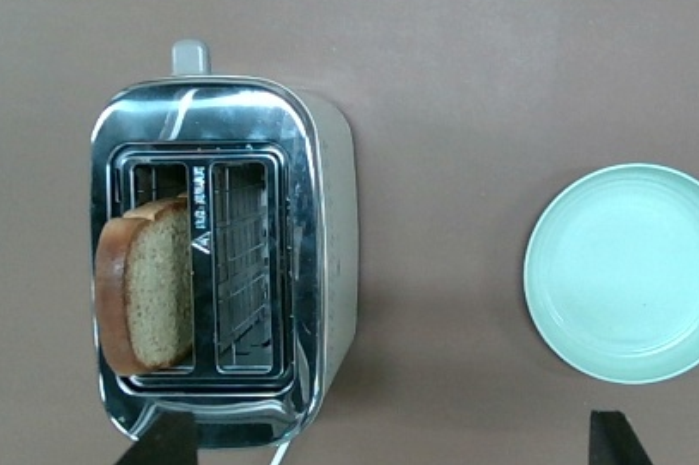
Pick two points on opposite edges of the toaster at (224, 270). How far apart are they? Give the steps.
Real size ≈ 24.4 cm
Edge pixels: (224, 76), (224, 446)
Apparent size = 446 - 76 = 370 px
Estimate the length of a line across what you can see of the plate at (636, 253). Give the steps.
Real size ≈ 19.9 cm
Edge pixels: (635, 163), (635, 383)
Apparent size = 383 - 163 = 220 px
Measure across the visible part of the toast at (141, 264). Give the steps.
Real size ≈ 10.1 cm
Edge pixels: (139, 206), (146, 371)
Apparent size = √((146 - 139)² + (371 - 206)²) = 165 px
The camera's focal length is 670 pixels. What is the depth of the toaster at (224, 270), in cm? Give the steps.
Depth = focal length · real size / apparent size = 670 · 24.4 / 370 = 44.2 cm
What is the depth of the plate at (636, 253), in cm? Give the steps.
Depth = focal length · real size / apparent size = 670 · 19.9 / 220 = 60.6 cm
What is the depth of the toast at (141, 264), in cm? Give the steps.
Depth = focal length · real size / apparent size = 670 · 10.1 / 165 = 41.0 cm
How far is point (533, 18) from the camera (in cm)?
59.6
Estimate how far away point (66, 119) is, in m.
0.609
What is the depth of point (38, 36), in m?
0.605
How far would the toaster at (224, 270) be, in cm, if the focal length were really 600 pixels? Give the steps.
Depth = focal length · real size / apparent size = 600 · 24.4 / 370 = 39.6 cm
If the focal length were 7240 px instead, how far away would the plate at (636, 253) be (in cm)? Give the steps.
Depth = focal length · real size / apparent size = 7240 · 19.9 / 220 = 654.9 cm
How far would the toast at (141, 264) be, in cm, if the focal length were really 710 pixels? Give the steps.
Depth = focal length · real size / apparent size = 710 · 10.1 / 165 = 43.5 cm
